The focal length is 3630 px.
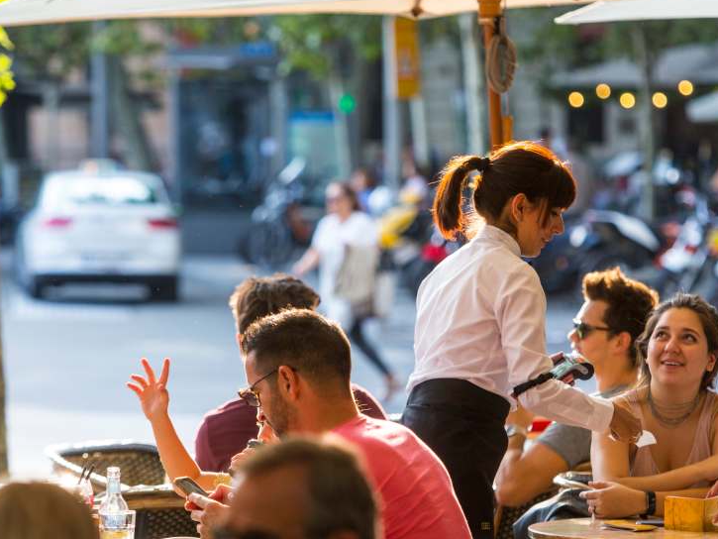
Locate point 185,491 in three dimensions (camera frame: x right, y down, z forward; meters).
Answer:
(-0.48, 0.61, 10.01)

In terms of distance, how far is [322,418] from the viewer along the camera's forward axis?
318 inches

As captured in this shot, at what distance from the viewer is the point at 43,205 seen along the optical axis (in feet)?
154

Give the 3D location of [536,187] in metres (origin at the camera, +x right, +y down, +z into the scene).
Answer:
(0.55, -0.26, 11.34)

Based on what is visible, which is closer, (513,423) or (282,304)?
(282,304)

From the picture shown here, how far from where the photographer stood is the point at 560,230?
11.5 metres

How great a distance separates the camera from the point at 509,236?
37.4ft

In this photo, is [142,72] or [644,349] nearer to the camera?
[644,349]

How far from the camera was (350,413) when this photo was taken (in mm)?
8125

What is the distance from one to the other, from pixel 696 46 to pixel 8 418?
38.0 metres

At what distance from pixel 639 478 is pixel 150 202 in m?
36.5

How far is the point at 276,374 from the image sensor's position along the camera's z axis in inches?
321

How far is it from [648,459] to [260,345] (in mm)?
3670

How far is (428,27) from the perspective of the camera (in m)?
62.4

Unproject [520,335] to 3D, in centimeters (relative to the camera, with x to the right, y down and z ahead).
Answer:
(50, 20, 1113)

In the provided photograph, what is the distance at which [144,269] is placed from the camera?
47.1 meters

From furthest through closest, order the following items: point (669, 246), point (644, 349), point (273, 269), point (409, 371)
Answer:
point (273, 269) > point (669, 246) > point (409, 371) > point (644, 349)

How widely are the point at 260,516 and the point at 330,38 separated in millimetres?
53562

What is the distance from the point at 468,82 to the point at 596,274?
36487 millimetres

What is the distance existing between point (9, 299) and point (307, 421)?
134 ft

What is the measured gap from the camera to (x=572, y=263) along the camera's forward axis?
143 ft

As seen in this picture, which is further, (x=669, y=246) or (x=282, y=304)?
(x=669, y=246)

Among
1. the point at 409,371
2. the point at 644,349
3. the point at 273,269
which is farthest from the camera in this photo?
the point at 273,269
